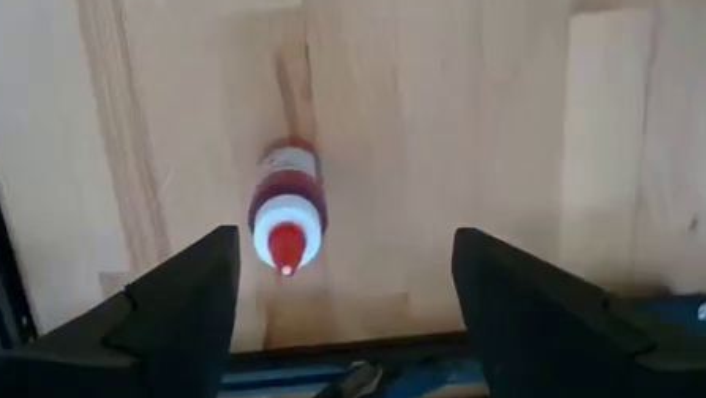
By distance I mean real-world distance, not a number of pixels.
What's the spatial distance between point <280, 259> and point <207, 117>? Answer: ~11.9 cm
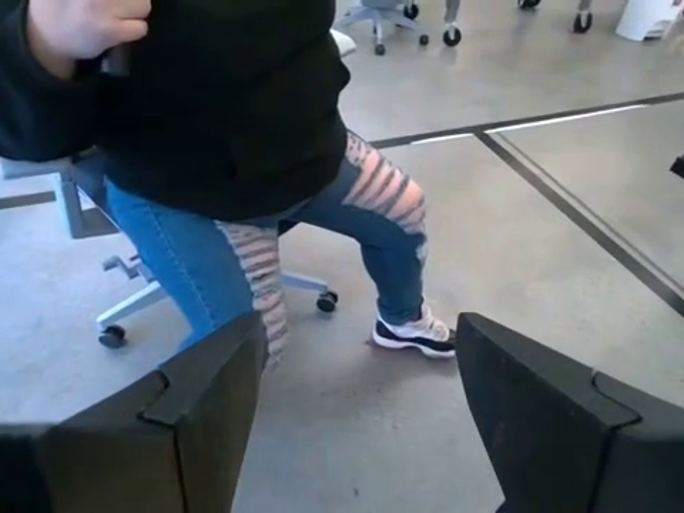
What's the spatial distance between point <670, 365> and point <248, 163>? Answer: ~145.3 cm
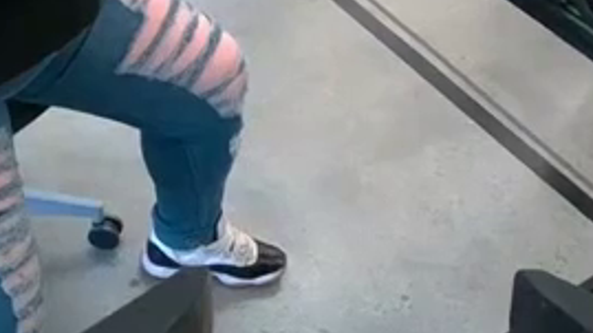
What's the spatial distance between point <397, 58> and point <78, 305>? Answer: ~120.1 cm
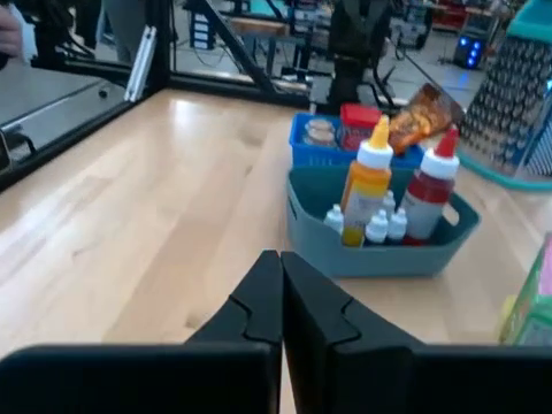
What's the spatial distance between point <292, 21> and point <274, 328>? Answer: ~56.4 cm
